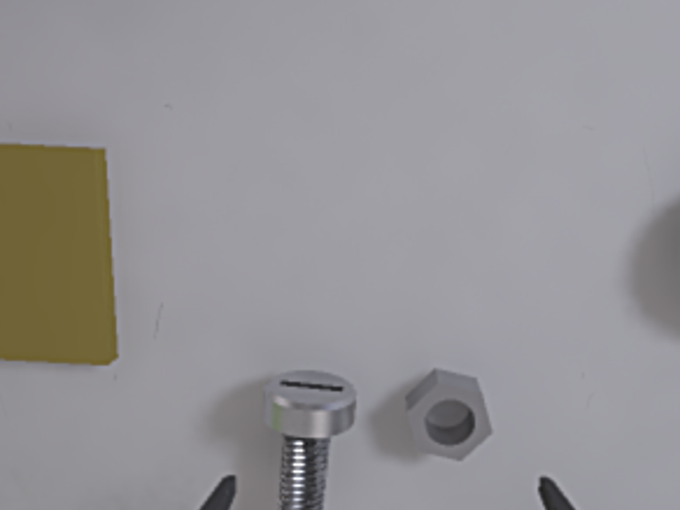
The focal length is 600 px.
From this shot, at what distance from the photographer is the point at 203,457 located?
21.7cm

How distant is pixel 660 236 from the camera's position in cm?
19.1

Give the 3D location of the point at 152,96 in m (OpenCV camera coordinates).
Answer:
(-0.059, -0.049, 0.195)

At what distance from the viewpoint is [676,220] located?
7.46 inches

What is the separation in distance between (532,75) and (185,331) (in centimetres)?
14.1

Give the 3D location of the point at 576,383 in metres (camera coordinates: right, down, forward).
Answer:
(0.082, 0.045, 0.202)

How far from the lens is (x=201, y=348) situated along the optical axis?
8.24 inches

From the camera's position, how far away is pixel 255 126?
7.66 inches

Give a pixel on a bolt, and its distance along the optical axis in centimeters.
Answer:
(306, 415), 17.8 centimeters

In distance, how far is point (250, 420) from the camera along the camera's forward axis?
0.213m

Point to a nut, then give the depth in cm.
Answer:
(457, 434), 20.1 cm

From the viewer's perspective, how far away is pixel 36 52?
19.6 centimetres

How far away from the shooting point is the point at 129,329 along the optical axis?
0.689 feet
